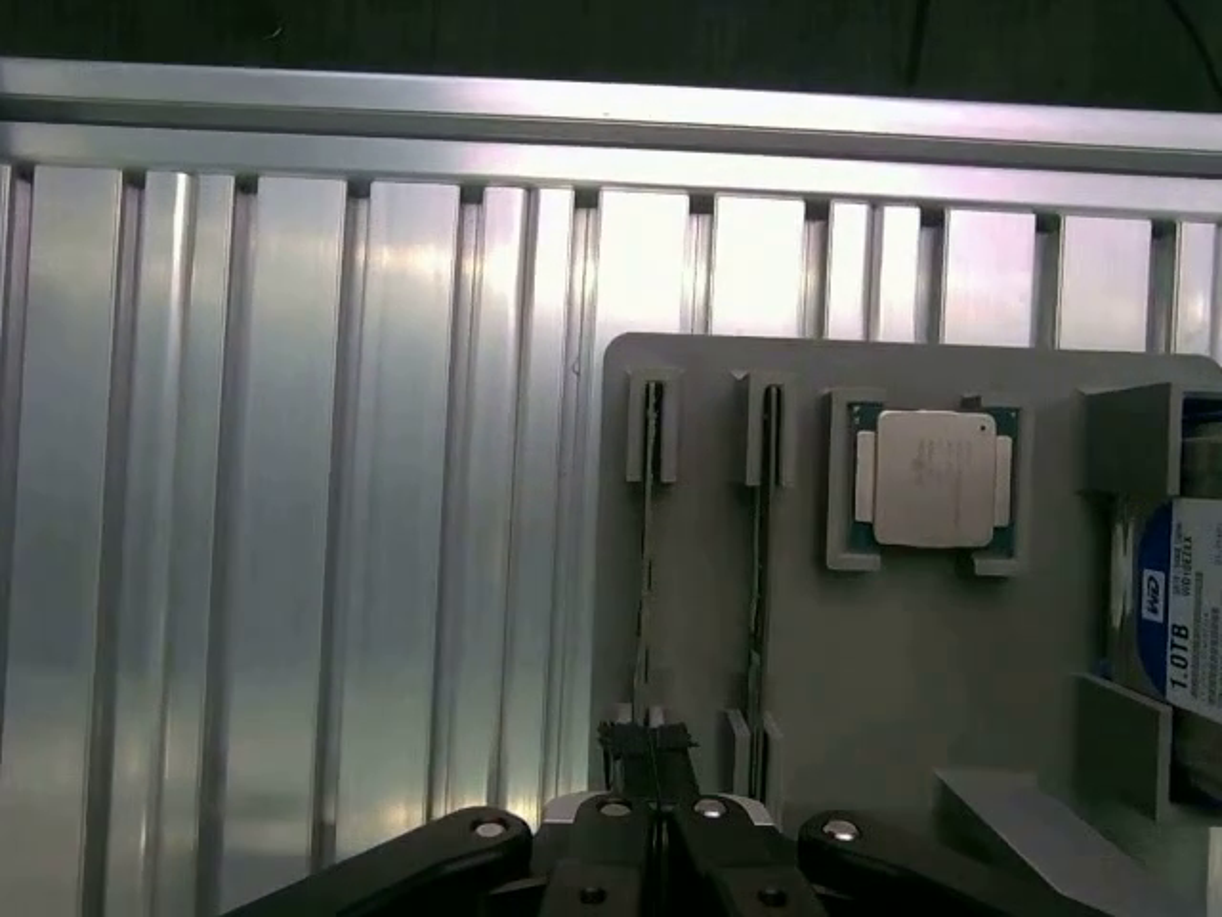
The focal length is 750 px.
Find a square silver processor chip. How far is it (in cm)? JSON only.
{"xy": [936, 457], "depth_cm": 23.5}
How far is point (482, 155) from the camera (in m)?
0.260
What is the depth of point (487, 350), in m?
0.259
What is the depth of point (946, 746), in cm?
24.8
